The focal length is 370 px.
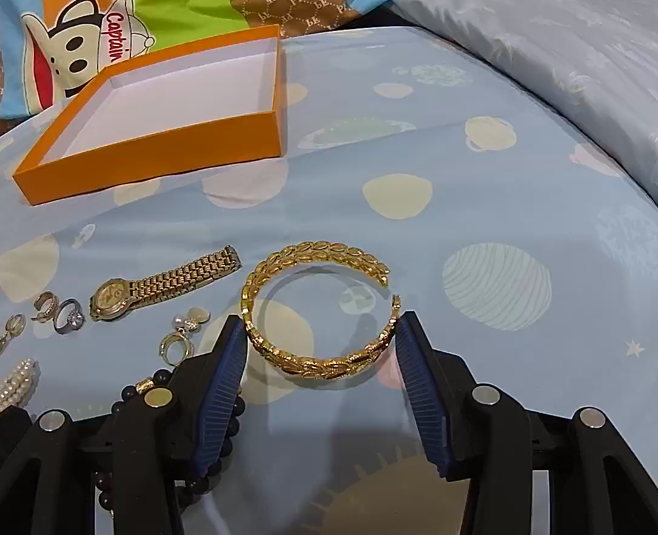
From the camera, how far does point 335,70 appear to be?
29.7 cm

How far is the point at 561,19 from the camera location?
11.58 inches

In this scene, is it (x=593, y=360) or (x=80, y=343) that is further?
(x=80, y=343)

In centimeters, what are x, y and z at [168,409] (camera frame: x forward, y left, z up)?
(7.4, 3.5, -3.2)

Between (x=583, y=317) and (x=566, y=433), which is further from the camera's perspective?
(x=583, y=317)

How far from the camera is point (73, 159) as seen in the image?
0.199 m

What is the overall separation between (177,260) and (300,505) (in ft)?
0.409

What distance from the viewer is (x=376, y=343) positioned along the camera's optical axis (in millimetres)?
124

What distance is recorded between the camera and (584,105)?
0.647 ft

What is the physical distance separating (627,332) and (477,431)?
0.111m

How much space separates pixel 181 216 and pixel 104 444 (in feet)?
0.478

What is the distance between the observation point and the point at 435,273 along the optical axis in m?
0.156

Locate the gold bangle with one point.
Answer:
[321,307]

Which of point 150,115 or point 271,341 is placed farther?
point 150,115

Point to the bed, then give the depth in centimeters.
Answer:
[533,201], 17.7 centimeters

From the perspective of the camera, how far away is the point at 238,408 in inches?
4.91

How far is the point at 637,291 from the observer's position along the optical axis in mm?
134

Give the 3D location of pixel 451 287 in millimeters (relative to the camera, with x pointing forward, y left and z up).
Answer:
(151, -51, -9)

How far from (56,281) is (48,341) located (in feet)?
0.128
